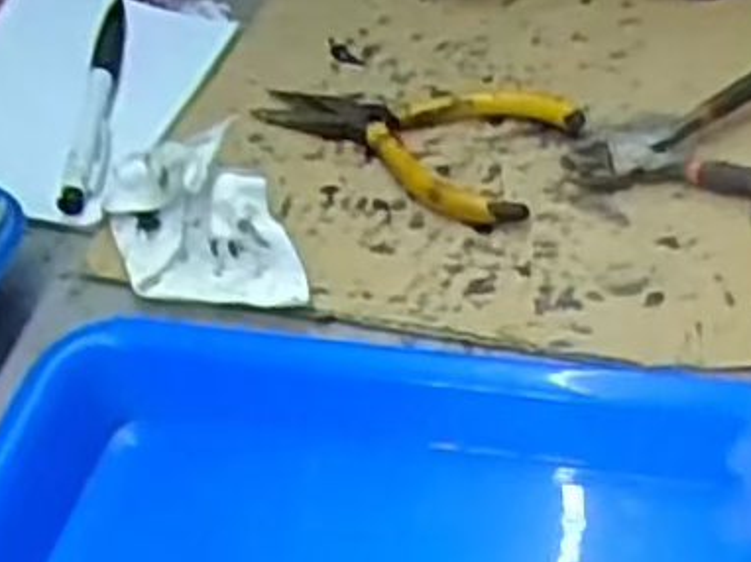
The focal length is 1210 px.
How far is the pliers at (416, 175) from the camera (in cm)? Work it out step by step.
Opposite edges: (256, 117), (584, 113)
Actual size parallel to the image plane ≈ 12.5 cm
Apparent size = sqrt((584 - 256)^2 + (117 - 113)^2) = 328 px
Depth = focal length * actual size / apparent size = 1210 * 12.5 / 328 = 46.1 cm
